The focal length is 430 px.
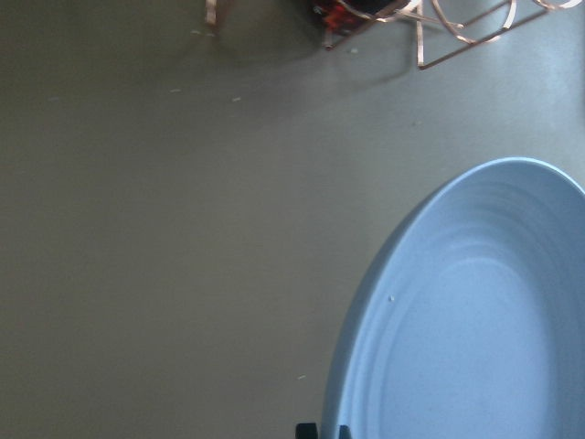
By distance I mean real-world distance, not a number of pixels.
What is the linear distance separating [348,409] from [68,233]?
0.589 ft

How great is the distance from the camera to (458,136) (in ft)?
1.218

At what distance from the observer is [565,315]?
252 mm

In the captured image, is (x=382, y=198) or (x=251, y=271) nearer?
(x=251, y=271)

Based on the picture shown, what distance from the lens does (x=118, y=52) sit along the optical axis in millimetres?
256

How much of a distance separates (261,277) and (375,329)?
0.373 feet

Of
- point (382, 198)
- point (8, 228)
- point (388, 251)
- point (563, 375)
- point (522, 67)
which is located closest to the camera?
point (388, 251)

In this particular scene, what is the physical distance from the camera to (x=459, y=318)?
219 mm

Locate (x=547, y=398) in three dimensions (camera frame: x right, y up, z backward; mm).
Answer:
(147, -102, -244)

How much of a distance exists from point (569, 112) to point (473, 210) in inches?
12.25

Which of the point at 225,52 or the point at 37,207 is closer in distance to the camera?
the point at 37,207

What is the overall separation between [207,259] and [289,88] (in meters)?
0.133

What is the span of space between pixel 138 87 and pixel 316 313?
0.193 m

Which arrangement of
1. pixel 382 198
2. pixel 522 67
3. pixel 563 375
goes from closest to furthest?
pixel 563 375
pixel 382 198
pixel 522 67

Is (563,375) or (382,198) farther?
(382,198)

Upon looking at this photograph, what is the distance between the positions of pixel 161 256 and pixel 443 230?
0.166 metres

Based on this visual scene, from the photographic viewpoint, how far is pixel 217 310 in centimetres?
27.9

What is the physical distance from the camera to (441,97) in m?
0.364

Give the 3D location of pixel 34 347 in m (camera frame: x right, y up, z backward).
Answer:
(-0.143, -0.070, -0.235)

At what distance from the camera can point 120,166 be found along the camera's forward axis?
0.837 feet

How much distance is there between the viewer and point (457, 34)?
0.367 m

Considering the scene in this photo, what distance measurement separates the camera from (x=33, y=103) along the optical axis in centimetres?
23.6

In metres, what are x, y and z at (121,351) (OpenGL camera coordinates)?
(-0.103, -0.077, -0.254)
